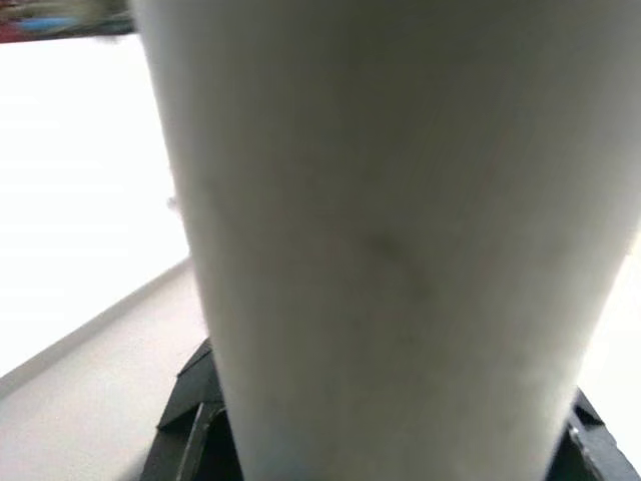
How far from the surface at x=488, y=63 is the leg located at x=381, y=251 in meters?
About 0.020 metres.
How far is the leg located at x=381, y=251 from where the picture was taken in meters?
About 0.040 metres.
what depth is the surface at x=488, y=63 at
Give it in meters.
About 0.036 metres.
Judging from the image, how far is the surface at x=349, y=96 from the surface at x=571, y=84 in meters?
About 0.021 metres.
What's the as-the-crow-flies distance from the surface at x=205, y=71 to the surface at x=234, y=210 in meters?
About 0.014 metres.
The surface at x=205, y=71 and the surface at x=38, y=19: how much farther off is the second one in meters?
About 0.829 metres.
